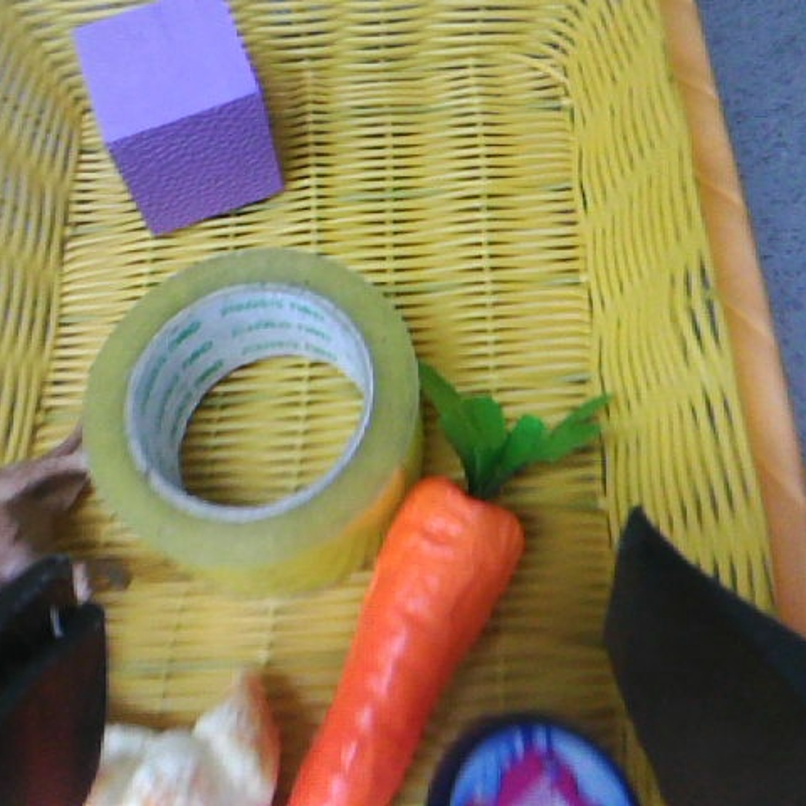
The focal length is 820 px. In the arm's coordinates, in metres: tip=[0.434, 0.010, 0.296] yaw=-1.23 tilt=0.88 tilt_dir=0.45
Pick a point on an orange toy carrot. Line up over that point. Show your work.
Orange toy carrot: at (413, 623)
Going straight down, the gripper lands at: (419, 734)
Error right in the image ≈ 0.001 m
Error up in the image ≈ 0.028 m
Image right, in the arm's axes = (cos(yaw), sin(yaw)) = (cos(-1.23), sin(-1.23)) = (0.334, -0.942)
Image up, in the arm's axes = (-sin(yaw), cos(yaw)) = (0.942, 0.334)
Move = error right × image right + error up × image up = 0.001 × (0.334, -0.942) + 0.028 × (0.942, 0.334) = (0.027, 0.008) m
Goal = tip + move = (0.434, 0.010) + (0.027, 0.008) = (0.461, 0.018) m
Distance to move = √(0.027² + 0.008²) = 0.028 m
Lined up before the move (within 0.02 m)? 0.028 ≥ 0.02, so no
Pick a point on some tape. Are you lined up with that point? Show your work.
Tape: at (251, 412)
Going straight down, the gripper lands at: (419, 734)
Error right in the image ≈ -0.060 m
Error up in the image ≈ 0.121 m
Image right, in the arm's axes = (cos(yaw), sin(yaw)) = (cos(-1.23), sin(-1.23)) = (0.334, -0.942)
Image up, in the arm's axes = (-sin(yaw), cos(yaw)) = (0.942, 0.334)
Move = error right × image right + error up × image up = -0.060 × (0.334, -0.942) + 0.121 × (0.942, 0.334) = (0.094, 0.097) m
Goal = tip + move = (0.434, 0.010) + (0.094, 0.097) = (0.528, 0.107) m
Distance to move = √(0.094² + 0.097²) = 0.135 m
Lined up (within 0.02 m)? 0.135 ≥ 0.02, so no
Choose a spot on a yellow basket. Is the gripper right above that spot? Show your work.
Yellow basket: at (648, 286)
Going straight down, the gripper lands at: (419, 734)
Error right in the image ≈ 0.087 m
Error up in the image ≈ 0.136 m
Image right, in the arm's axes = (cos(yaw), sin(yaw)) = (cos(-1.23), sin(-1.23)) = (0.334, -0.942)
Image up, in the arm's axes = (-sin(yaw), cos(yaw)) = (0.942, 0.334)
Move = error right × image right + error up × image up = 0.087 × (0.334, -0.942) + 0.136 × (0.942, 0.334) = (0.157, -0.037) m
Goal = tip + move = (0.434, 0.010) + (0.157, -0.037) = (0.591, -0.027) m
Distance to move = √(0.157² + (-0.037)²) = 0.161 m
Lined up (within 0.02 m)? 0.161 ≥ 0.02, so no
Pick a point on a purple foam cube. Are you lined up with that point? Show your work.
Purple foam cube: at (178, 115)
Going straight down, the gripper lands at: (419, 734)
Error right in the image ≈ -0.071 m
Error up in the image ≈ 0.203 m
Image right, in the arm's axes = (cos(yaw), sin(yaw)) = (cos(-1.23), sin(-1.23)) = (0.334, -0.942)
Image up, in the arm's axes = (-sin(yaw), cos(yaw)) = (0.942, 0.334)
Move = error right × image right + error up × image up = -0.071 × (0.334, -0.942) + 0.203 × (0.942, 0.334) = (0.168, 0.135) m
Goal = tip + move = (0.434, 0.010) + (0.168, 0.135) = (0.602, 0.145) m
Distance to move = √(0.168² + 0.135²) = 0.216 m
Lined up (within 0.02 m)? 0.216 ≥ 0.02, so no
